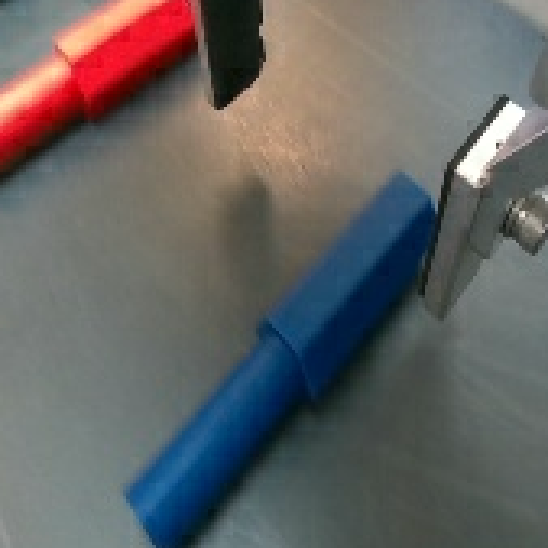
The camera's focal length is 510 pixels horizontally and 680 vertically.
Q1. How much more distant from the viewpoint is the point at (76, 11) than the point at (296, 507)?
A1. Approx. 101 mm

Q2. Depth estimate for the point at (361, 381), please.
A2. Approx. 141 mm

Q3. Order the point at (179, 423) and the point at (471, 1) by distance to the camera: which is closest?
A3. The point at (179, 423)

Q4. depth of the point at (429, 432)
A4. Approx. 133 mm

